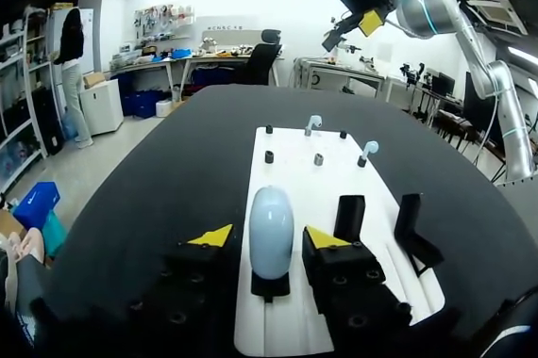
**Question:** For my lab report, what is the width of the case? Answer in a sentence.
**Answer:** It measures about 2.2 cm.

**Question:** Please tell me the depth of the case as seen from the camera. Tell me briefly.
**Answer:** About 9.1 cm from the camera.

